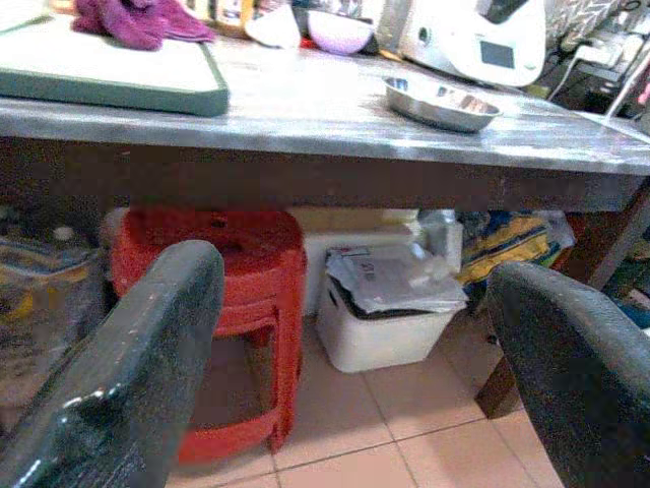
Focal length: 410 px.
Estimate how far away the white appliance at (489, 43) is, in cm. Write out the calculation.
Physical size ≈ 32.3 cm
Edge pixels: (400, 43), (544, 43)
Size in the image = 544 - 400 = 144 px
Distance from the camera = focal length · physical size / size in the image = 410 · 32.3 / 144 = 92.0 cm
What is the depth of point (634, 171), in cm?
58.5
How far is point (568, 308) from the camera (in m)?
0.073
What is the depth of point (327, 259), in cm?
102.7
